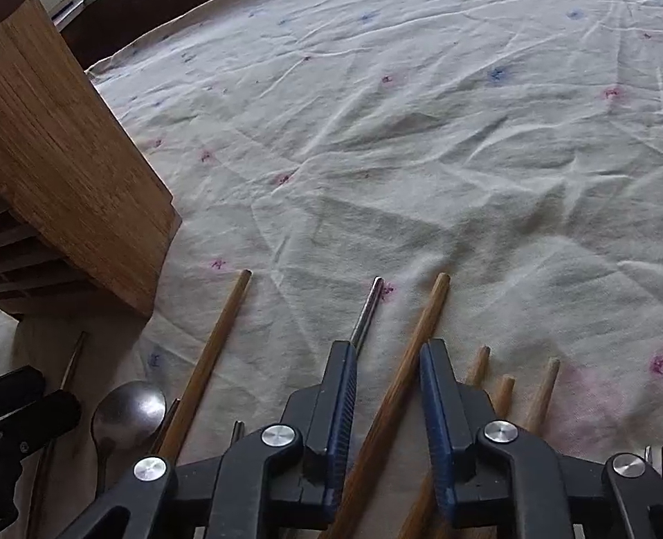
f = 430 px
Compute the depth of the surface at (122, 417) in camera coordinates. Use centimetres.
14.9 cm
Tell me the distance from the viewpoint to the surface at (226, 380). Use centimetres.
14.7 cm
Check if the surface at (410, 463) is closer to camera than the surface at (606, 116).
Yes
Need to know the nearer one: the surface at (567, 446) or the surface at (234, 191).
The surface at (567, 446)
How far away from the viewer does the surface at (178, 355) sit, in centimetres?
16.1 cm
What's the as-the-crow-flies distance from the surface at (410, 463) to the surface at (122, 417), in centimetres?
11.2 cm
